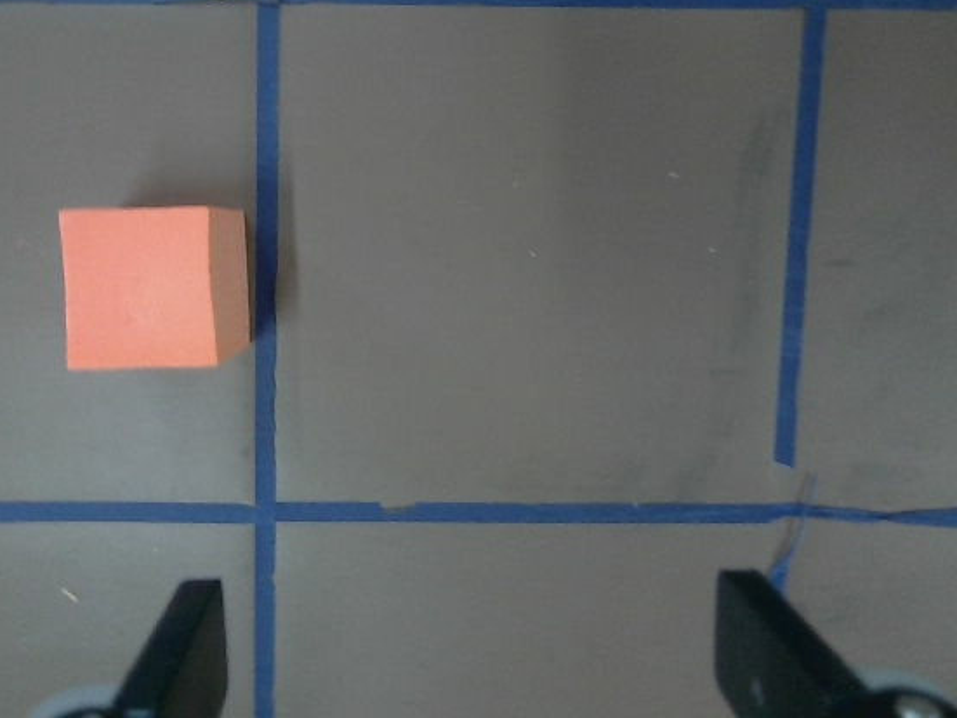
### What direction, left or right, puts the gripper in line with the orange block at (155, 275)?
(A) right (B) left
B

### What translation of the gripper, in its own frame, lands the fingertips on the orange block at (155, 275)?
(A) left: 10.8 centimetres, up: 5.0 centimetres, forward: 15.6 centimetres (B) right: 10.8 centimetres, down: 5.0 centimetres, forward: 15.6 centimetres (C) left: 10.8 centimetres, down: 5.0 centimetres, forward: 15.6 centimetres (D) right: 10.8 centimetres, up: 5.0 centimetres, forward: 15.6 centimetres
A

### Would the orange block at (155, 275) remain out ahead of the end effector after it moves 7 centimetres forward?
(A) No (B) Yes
B

